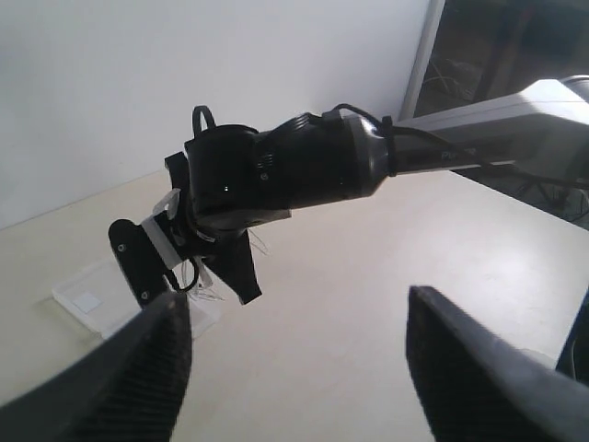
ok so point (50, 104) and point (525, 253), which one is further away from the camera in this shot point (525, 253)
depth of the case at (87, 298) 590 millimetres
Which is nearer to the camera, would you say: point (468, 32) or point (29, 295)? point (29, 295)
Which is nearer in depth, point (364, 122) or point (172, 68)? point (364, 122)
